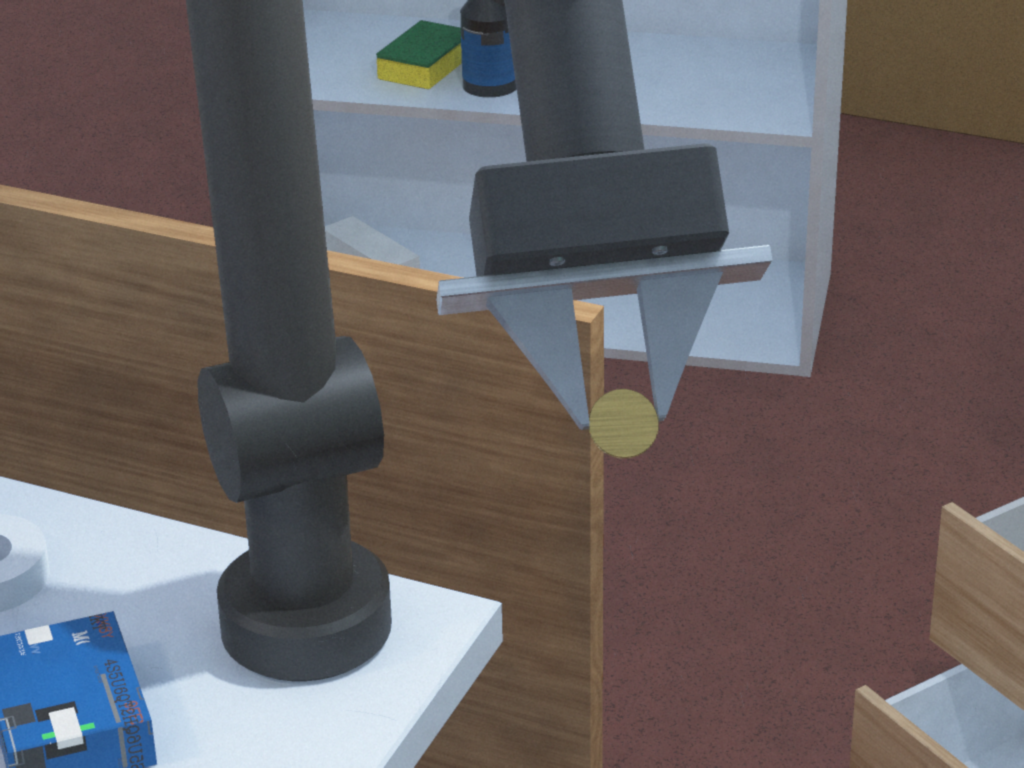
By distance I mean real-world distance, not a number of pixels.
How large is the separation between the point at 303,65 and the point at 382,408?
13.12 inches

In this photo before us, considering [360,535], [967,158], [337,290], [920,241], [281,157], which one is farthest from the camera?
[967,158]

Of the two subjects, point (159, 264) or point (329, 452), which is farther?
point (159, 264)

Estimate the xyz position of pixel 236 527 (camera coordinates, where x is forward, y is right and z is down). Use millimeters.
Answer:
(1495, -172, 90)

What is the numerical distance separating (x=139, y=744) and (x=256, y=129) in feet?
1.014

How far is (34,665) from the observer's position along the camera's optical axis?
1203 millimetres

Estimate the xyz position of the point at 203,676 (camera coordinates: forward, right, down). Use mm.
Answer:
(1241, -160, 152)

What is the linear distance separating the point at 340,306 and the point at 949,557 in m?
0.907

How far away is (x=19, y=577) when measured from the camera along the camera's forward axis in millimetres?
1288

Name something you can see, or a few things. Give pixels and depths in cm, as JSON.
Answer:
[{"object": "coin", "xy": [623, 423], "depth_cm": 78.4}]

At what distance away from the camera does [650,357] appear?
788mm

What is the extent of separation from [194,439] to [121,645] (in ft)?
0.901

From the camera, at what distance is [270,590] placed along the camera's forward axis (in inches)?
48.41

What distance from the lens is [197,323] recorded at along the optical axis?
1.423m

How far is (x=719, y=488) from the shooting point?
8.892ft

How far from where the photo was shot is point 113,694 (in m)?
1.183

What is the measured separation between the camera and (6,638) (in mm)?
1222

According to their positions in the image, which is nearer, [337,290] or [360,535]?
[337,290]
